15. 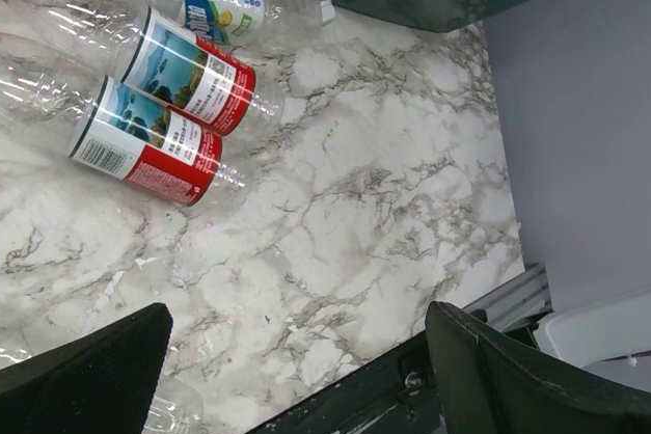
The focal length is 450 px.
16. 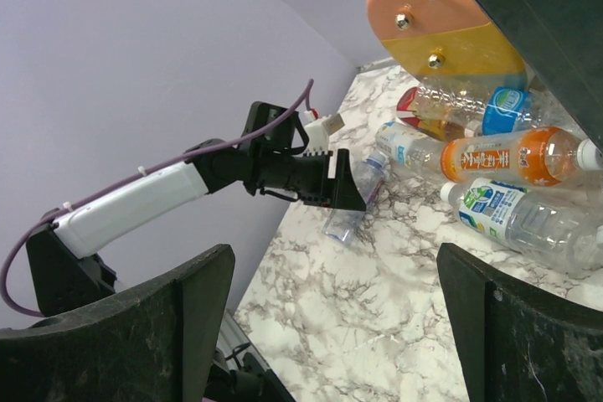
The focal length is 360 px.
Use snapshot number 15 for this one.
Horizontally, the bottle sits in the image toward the left.
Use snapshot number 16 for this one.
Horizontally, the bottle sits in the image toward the right.
